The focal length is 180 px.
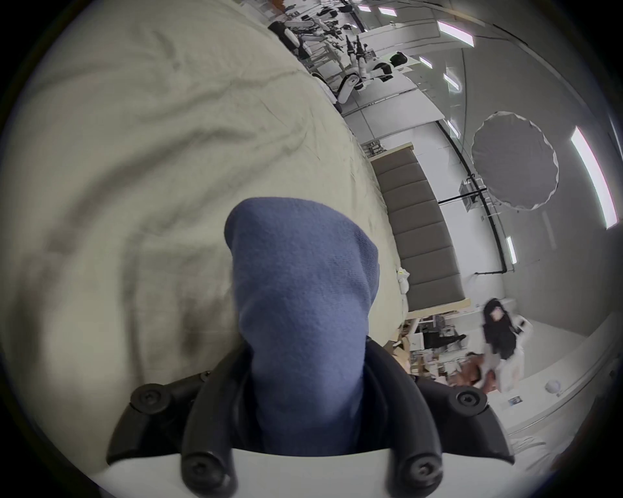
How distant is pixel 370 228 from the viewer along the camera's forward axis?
53.4cm

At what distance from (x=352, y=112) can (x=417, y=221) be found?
10.088 feet

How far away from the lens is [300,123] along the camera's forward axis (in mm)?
288

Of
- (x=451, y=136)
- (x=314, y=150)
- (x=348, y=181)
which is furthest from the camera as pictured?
(x=451, y=136)

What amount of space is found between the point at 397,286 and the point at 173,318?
2.764 ft

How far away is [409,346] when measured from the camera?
1.918 m

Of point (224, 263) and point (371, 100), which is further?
point (371, 100)

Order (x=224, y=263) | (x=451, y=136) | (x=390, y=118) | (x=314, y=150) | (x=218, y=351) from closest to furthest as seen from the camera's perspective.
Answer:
(x=218, y=351) < (x=224, y=263) < (x=314, y=150) < (x=390, y=118) < (x=451, y=136)

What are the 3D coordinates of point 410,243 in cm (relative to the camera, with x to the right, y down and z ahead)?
(59.7, -4.1, 100.8)

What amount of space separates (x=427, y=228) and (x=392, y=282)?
21.54 inches

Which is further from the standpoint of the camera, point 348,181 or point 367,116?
point 367,116

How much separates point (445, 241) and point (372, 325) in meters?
0.881

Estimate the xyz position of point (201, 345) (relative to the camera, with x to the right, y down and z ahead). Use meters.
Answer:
(-0.061, 0.053, 0.081)

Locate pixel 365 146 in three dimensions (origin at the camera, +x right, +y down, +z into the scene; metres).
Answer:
(0.872, -1.676, 2.589)

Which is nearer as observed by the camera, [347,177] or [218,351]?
[218,351]

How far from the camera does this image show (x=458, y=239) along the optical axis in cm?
562.1

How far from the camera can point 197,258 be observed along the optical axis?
0.095 metres

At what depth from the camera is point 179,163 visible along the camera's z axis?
0.300ft

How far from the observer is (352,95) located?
2908 mm

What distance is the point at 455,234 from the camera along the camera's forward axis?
570.2cm

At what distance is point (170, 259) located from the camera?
8.0cm

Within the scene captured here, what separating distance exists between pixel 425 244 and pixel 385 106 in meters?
2.987

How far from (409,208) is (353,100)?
3318 mm
